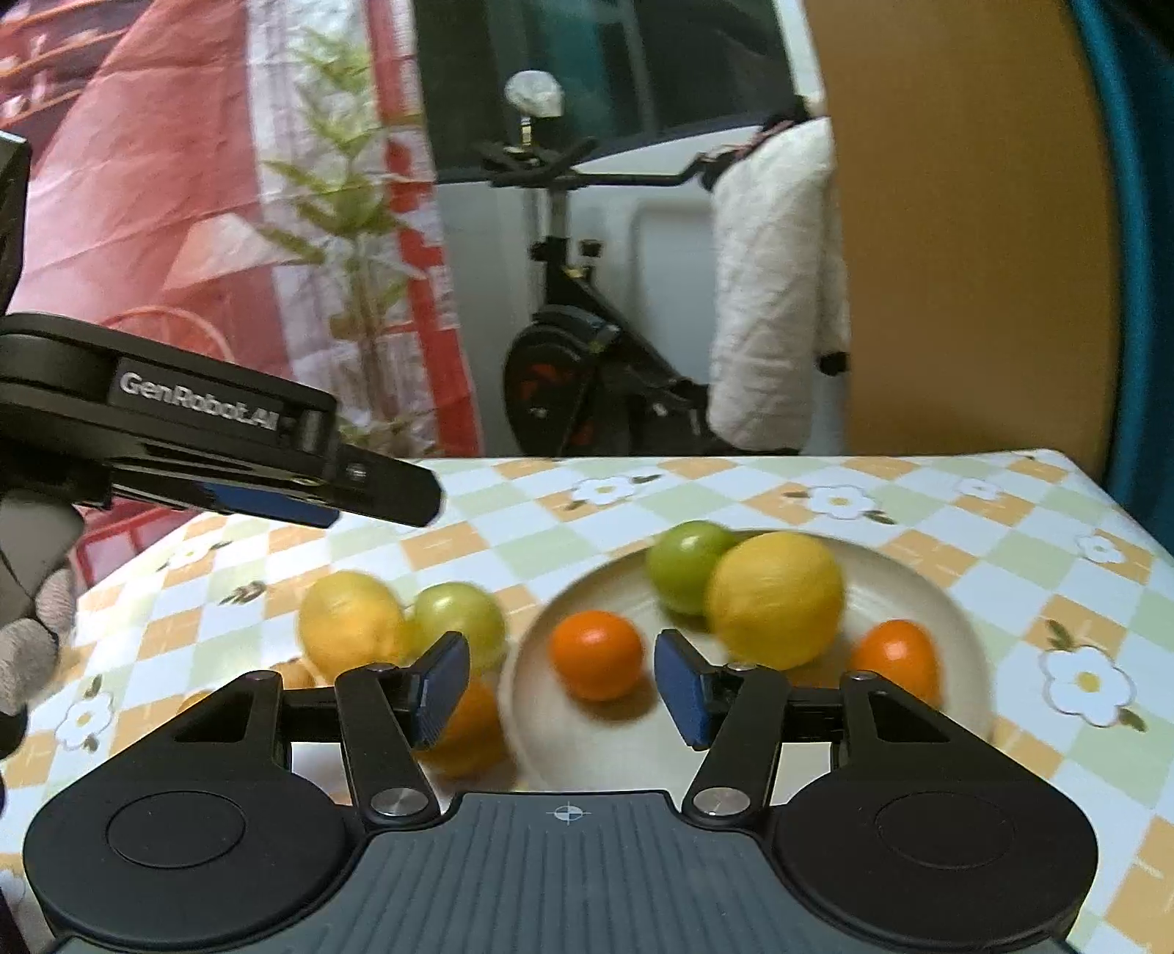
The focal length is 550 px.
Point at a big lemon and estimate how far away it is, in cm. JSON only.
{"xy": [352, 624], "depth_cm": 23.2}
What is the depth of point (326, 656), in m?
0.228
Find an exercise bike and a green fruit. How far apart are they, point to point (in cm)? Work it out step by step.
Exercise bike: pixel (588, 385), depth ~ 125.7 cm
Green fruit: pixel (682, 558), depth ~ 24.8 cm
Offset across the image ~ 31.9 cm
Depth offset = 125.7 - 24.8 = 100.9 cm
Total distance = sqrt(offset across the image**2 + depth offset**2) = sqrt(31.9**2 + 100.9**2) = 105.8 cm
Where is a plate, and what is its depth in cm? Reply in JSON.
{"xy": [569, 746], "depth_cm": 19.8}
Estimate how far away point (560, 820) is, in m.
0.055
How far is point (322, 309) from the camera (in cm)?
95.2
